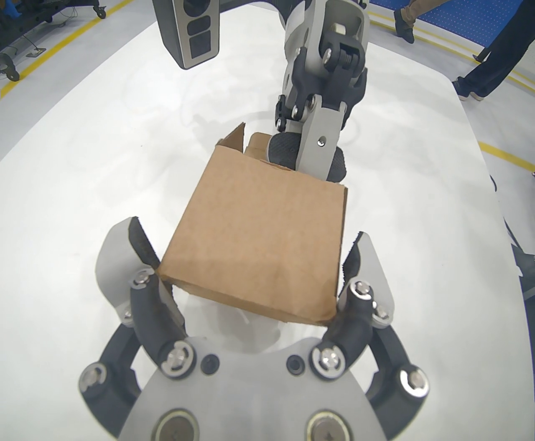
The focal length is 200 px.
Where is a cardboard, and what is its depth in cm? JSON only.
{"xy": [257, 239], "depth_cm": 10.2}
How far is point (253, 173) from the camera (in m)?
0.115
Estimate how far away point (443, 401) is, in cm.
14.2
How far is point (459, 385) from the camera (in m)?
0.148
